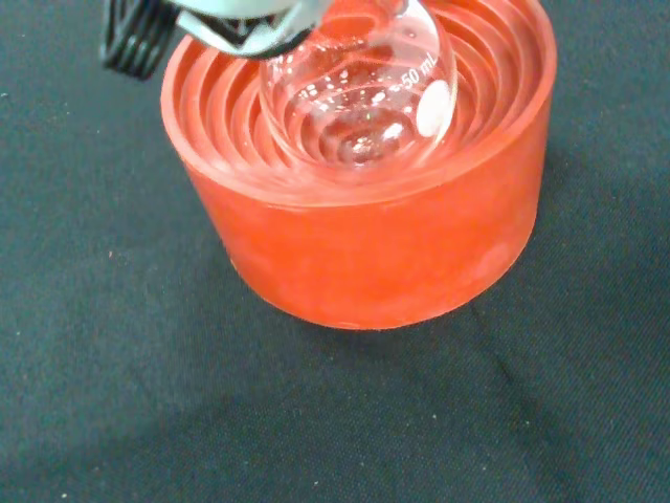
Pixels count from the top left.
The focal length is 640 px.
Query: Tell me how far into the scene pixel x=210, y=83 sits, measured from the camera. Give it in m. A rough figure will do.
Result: approx. 0.17 meters
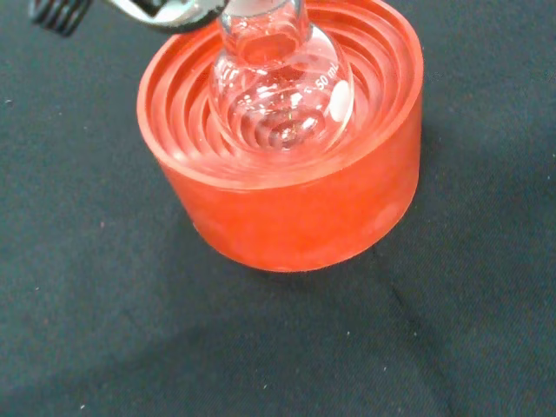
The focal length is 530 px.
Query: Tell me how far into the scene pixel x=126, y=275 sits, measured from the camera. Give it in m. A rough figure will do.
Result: approx. 0.20 meters
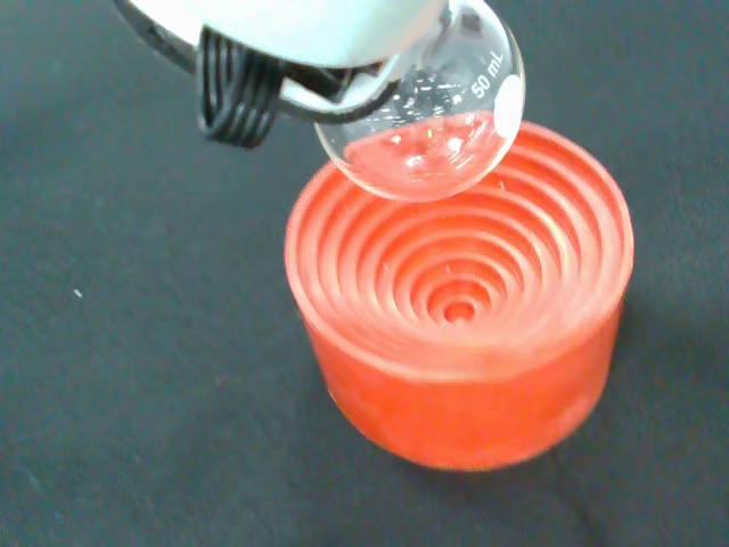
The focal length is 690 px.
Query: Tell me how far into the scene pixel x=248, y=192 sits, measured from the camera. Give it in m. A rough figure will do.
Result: approx. 0.29 meters
